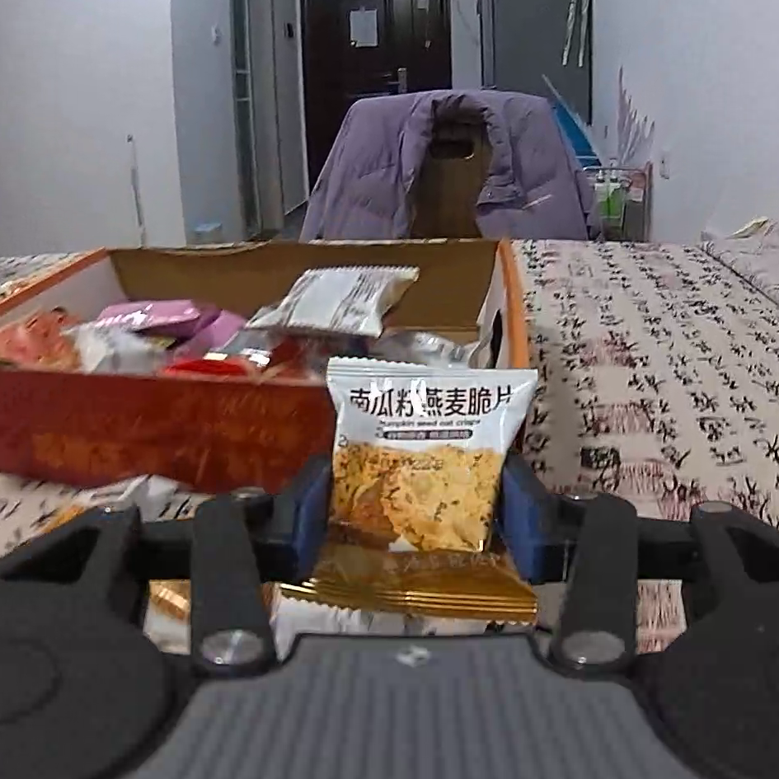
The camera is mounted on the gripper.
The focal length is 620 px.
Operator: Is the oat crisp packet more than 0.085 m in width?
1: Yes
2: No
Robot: 2: No
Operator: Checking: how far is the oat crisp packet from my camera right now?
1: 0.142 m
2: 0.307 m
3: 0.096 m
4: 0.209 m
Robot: 1: 0.142 m
